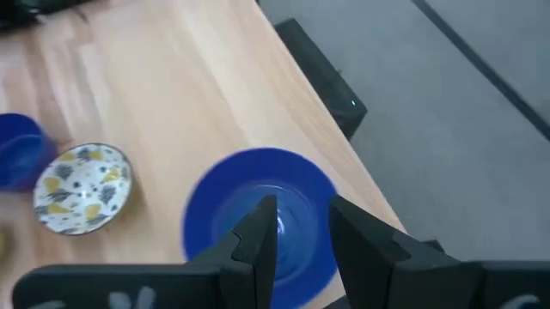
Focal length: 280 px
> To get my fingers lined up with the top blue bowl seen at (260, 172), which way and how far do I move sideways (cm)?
Compared with the fingertips, the top blue bowl seen at (260, 172) sits off to the side by 2.3 centimeters left.
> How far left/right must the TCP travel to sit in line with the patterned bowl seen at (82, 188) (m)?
The lateral move that lines the hand up with the patterned bowl seen at (82, 188) is 0.284 meters left.
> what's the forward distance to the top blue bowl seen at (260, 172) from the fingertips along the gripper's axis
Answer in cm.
Depth-wise, along the approach, the top blue bowl seen at (260, 172) lies in front of the fingers by 10.9 centimeters.
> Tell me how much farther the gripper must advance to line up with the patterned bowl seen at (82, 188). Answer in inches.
Only counting the approach direction, the patterned bowl seen at (82, 188) is forward of the fingertip plane by 10.0 inches.
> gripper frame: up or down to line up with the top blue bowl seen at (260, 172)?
In the end effector's frame, the vertical direction toward the top blue bowl seen at (260, 172) is down.
